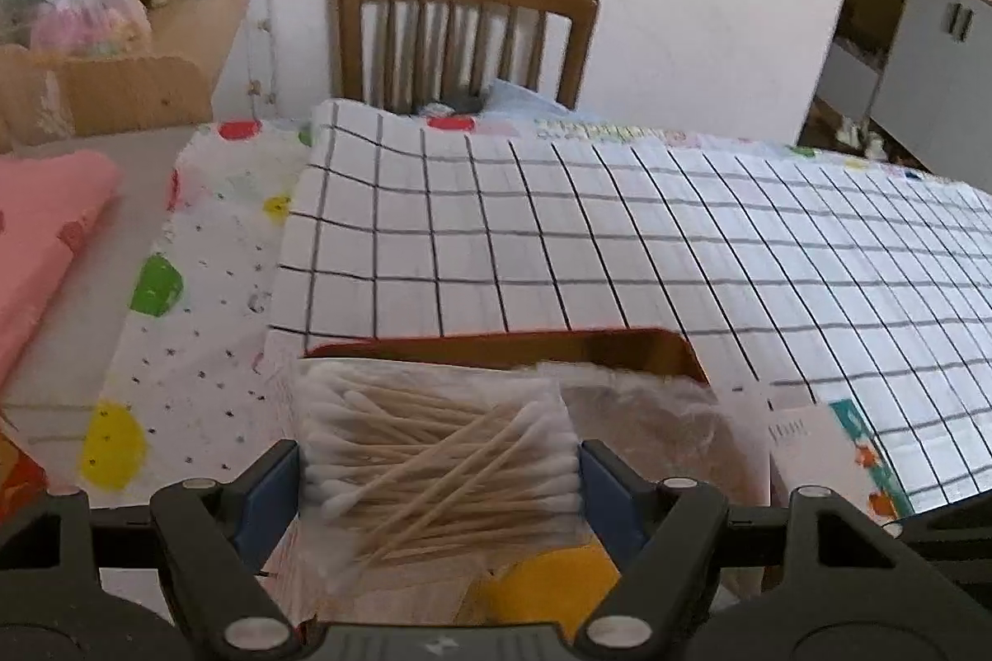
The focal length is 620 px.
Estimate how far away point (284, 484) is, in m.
0.124
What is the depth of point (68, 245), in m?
0.363
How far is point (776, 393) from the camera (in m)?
0.336
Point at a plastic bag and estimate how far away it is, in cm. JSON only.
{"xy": [90, 13], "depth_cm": 50.1}
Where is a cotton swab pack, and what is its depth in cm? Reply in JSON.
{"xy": [429, 467], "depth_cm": 13.6}
